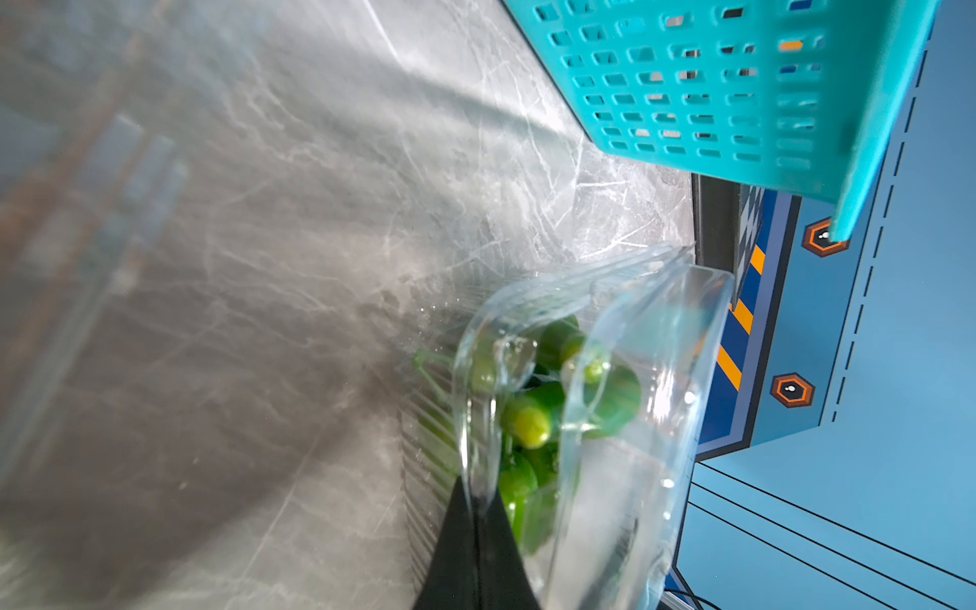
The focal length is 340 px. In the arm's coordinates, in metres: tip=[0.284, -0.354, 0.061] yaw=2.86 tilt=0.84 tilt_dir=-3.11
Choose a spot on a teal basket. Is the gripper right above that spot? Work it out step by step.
Teal basket: pixel (757, 92)
Where the gripper would land: (391, 428)
Offset right in the picture ≈ 0.084 m
Offset up in the picture ≈ 0.105 m
Picture right, in the arm's axes = (cos(yaw), sin(yaw)) = (cos(2.86), sin(2.86)) = (-0.961, 0.278)
Picture up, in the arm's axes = (-sin(yaw), cos(yaw)) = (-0.278, -0.961)
Move = offset right · picture right + offset up · picture up = 0.084 · (-0.961, 0.278) + 0.105 · (-0.278, -0.961) = (-0.110, -0.078) m
Target = tip + move = (0.284, -0.354) + (-0.110, -0.078) = (0.174, -0.432) m
Distance to move = √((-0.110)² + (-0.078)²) = 0.135 m
Lined up (within 0.02 m)? 0.135 ≥ 0.02, so no
